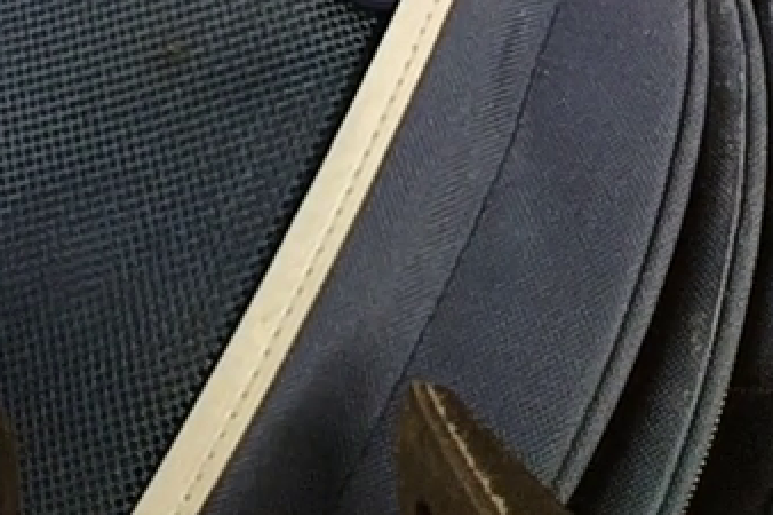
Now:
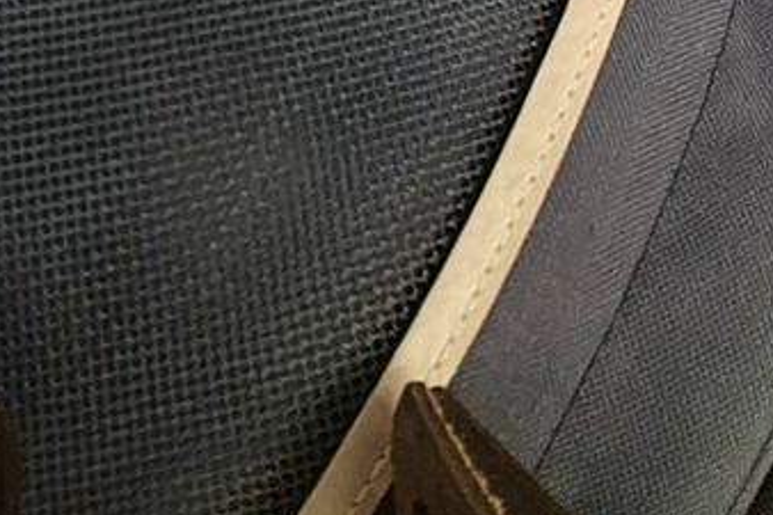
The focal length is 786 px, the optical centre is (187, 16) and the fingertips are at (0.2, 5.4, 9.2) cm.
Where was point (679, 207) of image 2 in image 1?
[439, 333]
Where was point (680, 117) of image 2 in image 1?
[445, 246]
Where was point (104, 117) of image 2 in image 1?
out of view
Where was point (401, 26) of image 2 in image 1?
[177, 172]
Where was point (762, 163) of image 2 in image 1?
[524, 291]
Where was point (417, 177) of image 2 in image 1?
[188, 306]
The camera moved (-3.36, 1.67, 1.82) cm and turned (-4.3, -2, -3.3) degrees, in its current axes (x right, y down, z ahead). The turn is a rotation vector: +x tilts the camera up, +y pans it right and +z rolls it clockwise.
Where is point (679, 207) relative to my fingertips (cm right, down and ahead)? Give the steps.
Match in image 1: (439, 333)
Lens distortion: too large to triangulate
Depth ~ 10.5 cm
Right of the camera ~ 7.8 cm
Down from the camera ~ 3.0 cm
Offset = (right, down, depth) - fingertips = (7.8, 3.0, 10.5) - (0.2, 5.4, 9.2) = (7.6, -2.4, 1.3) cm
Would closing now pinch that exact spot? no
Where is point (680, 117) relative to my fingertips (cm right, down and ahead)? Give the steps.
Match in image 1: (445, 246)
Lens distortion: too large to triangulate
Depth ~ 11.1 cm
Right of the camera ~ 8.1 cm
Down from the camera ~ 1.7 cm
Offset = (right, down, depth) - fingertips = (8.1, 1.7, 11.1) - (0.2, 5.4, 9.2) = (7.9, -3.7, 1.9) cm
Would closing now pinch that exact spot? no
